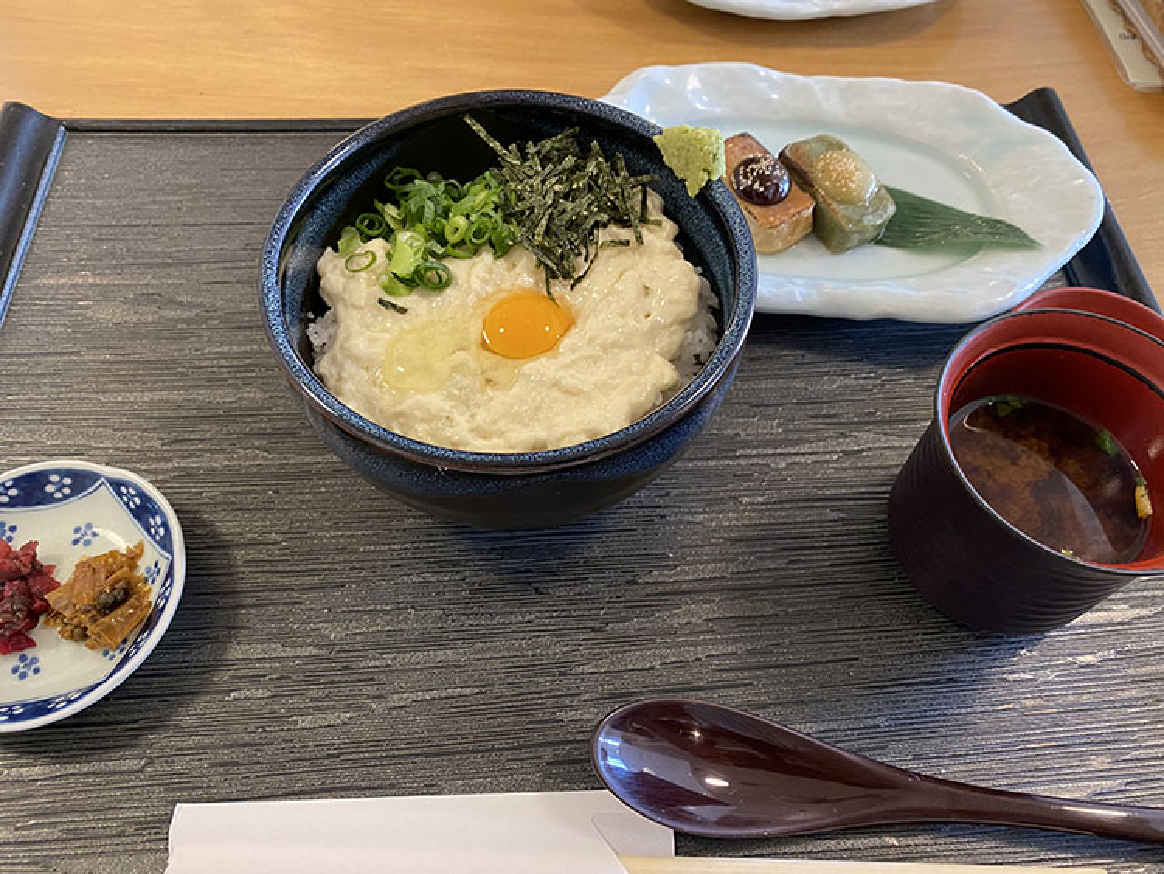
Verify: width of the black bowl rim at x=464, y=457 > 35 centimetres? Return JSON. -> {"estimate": false}
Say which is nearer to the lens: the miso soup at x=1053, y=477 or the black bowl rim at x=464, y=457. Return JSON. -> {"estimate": "black bowl rim"}
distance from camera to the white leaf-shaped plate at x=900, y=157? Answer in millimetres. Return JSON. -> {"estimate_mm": 497}
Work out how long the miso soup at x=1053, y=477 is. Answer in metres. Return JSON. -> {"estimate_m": 0.071}
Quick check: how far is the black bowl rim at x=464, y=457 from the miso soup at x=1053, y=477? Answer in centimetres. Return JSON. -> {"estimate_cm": 18.3}
